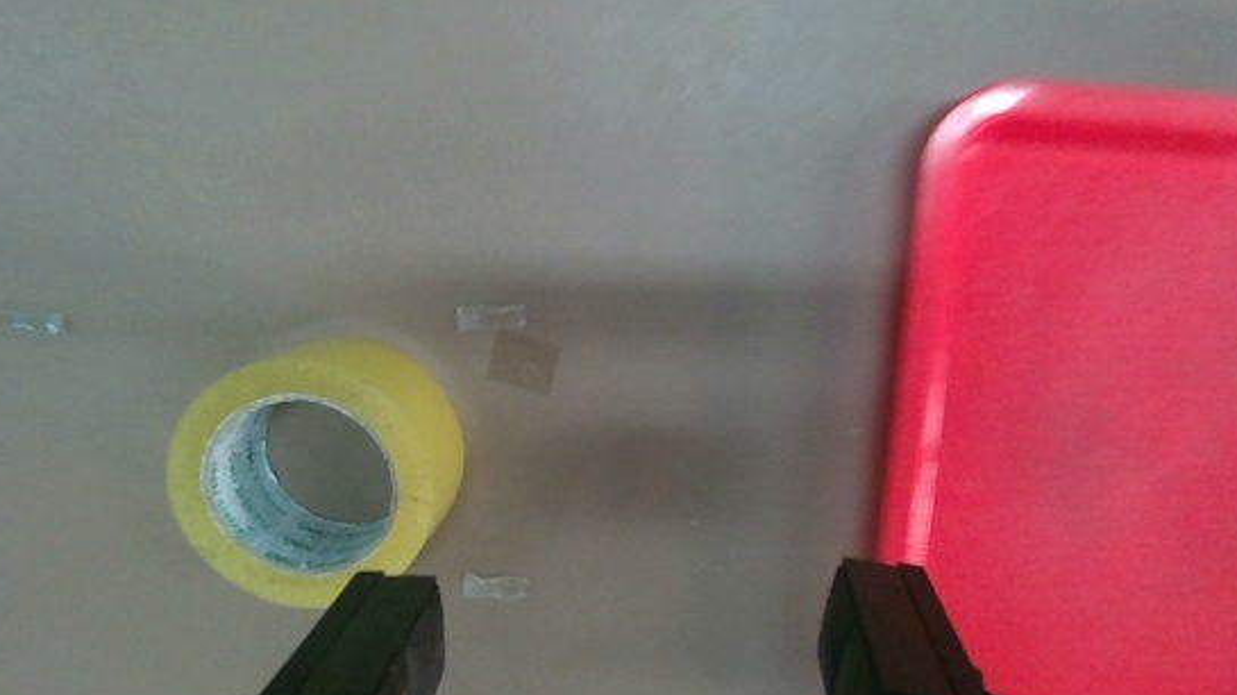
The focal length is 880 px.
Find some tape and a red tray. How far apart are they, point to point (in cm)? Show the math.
Tape: at (293, 555), depth ~ 38.1 cm
Red tray: at (1151, 457), depth ~ 40.2 cm
Difference in the image plane ~ 38.7 cm
Depth difference = 40.2 - 38.1 = 2.1 cm
Total distance = sqrt(difference in the image plane**2 + depth difference**2) = sqrt(38.7**2 + 2.1**2) = 38.8 cm
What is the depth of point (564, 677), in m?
0.427
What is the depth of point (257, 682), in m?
0.430
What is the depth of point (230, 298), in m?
0.398
